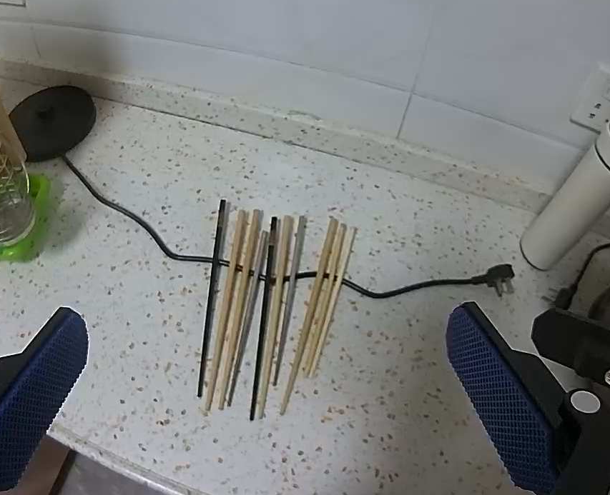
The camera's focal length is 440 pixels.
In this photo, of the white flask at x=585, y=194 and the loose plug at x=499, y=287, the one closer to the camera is the white flask.
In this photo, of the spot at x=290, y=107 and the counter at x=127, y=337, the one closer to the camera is the counter at x=127, y=337.
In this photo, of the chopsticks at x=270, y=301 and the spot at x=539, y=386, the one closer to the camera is the spot at x=539, y=386.
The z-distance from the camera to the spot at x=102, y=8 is 49.9 cm.
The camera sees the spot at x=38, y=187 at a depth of 49.6 cm.
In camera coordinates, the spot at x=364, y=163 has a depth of 61.1 cm.
